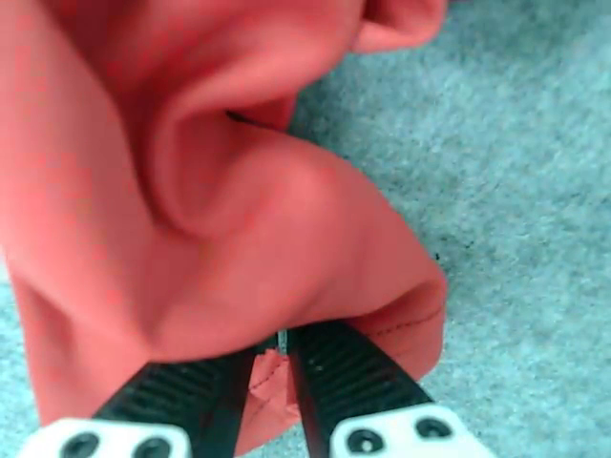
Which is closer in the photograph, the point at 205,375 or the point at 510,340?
the point at 205,375

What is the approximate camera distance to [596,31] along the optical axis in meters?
0.106

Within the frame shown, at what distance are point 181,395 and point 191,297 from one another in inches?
0.78

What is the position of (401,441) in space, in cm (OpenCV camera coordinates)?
(1.6, 3.5, 7.2)

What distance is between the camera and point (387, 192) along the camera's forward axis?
12.0 centimetres

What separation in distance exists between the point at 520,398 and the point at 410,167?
0.289ft

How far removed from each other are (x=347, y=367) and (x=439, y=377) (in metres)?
0.062

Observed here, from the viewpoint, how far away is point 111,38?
92mm

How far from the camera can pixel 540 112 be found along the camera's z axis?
0.113 meters

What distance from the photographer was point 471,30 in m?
0.104

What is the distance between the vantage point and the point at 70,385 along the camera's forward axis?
0.405 feet

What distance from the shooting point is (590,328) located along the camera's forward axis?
0.135 metres

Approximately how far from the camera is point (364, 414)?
0.264ft

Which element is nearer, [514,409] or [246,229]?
[246,229]

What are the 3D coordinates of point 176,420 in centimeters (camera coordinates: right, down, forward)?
(-2.3, 3.5, 7.9)

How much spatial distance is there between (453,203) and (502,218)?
0.050 ft

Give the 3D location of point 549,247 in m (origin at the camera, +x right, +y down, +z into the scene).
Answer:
(0.072, 0.005, 0.127)

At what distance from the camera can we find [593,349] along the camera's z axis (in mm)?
137

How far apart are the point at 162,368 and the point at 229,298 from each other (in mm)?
20

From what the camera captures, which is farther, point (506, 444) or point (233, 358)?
point (506, 444)

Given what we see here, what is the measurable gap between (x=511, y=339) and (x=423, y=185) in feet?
0.192
